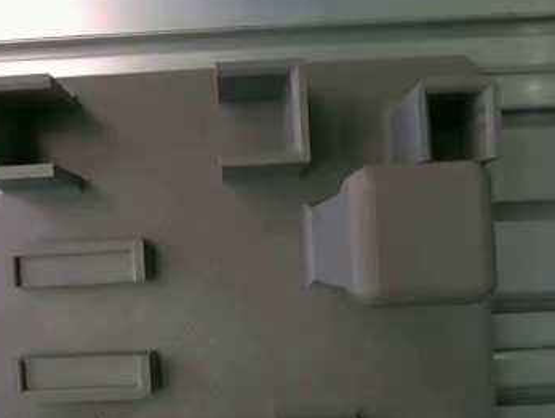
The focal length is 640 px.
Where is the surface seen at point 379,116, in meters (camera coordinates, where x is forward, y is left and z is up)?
(0.275, -0.042, 0.038)

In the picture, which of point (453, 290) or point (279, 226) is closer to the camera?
point (453, 290)

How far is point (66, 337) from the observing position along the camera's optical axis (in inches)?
10.17

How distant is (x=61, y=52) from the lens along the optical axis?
274mm

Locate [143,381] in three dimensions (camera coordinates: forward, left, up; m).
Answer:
(0.248, 0.054, -0.070)

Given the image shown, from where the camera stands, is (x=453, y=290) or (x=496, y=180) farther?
(x=496, y=180)

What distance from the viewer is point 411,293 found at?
0.427 feet

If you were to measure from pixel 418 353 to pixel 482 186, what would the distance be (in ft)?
0.50

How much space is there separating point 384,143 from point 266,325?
0.09m

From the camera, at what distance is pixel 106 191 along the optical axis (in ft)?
0.87

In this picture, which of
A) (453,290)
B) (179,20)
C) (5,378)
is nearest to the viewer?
(453,290)

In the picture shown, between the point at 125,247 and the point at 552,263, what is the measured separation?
0.18m

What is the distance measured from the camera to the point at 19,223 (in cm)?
26.0

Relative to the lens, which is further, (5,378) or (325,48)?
(325,48)

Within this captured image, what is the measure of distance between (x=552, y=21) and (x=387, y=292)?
0.687 feet

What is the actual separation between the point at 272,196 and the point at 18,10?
5.44 inches

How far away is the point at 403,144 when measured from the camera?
255 millimetres

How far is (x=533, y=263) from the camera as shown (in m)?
0.28

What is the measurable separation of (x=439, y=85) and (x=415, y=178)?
117mm

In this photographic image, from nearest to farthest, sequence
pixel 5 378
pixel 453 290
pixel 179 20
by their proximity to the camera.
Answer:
pixel 453 290, pixel 5 378, pixel 179 20

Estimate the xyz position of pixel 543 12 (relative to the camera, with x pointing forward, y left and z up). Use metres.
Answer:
(0.289, -0.112, 0.083)

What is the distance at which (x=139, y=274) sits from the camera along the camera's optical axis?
0.825 ft

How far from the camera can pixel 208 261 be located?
0.27m
